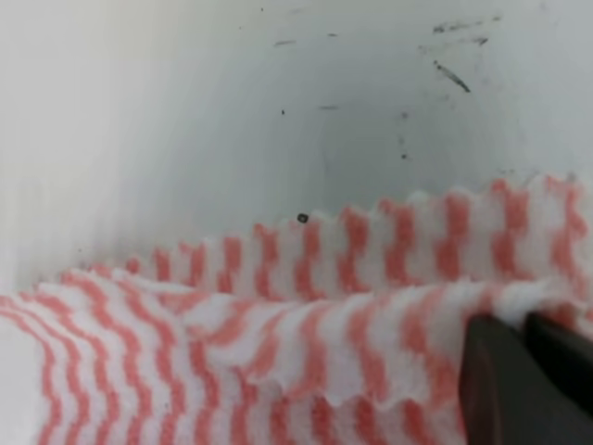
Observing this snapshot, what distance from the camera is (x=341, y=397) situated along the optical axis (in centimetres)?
14.5

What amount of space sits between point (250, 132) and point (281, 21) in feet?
0.12

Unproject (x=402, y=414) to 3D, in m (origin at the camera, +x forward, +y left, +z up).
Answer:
(0.140, -0.029, -0.043)

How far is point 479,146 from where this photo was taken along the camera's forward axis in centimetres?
15.7

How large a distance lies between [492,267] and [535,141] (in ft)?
0.13

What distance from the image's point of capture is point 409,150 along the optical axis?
0.543 ft

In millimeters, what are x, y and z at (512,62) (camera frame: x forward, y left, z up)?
(155, -62, 48)

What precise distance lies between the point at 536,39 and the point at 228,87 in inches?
3.85

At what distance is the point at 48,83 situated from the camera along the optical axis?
0.24m

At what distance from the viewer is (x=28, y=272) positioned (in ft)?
0.76

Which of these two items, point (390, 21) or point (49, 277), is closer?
point (390, 21)

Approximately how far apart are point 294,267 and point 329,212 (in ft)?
0.08

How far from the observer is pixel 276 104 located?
0.614 feet

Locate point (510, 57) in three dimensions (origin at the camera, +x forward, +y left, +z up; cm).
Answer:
(15.5, -6.1, 5.0)

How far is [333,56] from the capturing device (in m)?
0.18

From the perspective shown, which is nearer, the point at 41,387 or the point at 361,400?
the point at 361,400

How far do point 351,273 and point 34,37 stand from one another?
0.603 ft

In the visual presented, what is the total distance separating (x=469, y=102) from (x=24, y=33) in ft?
0.64

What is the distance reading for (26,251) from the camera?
23.5 centimetres

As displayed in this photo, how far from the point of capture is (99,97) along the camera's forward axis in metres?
0.22
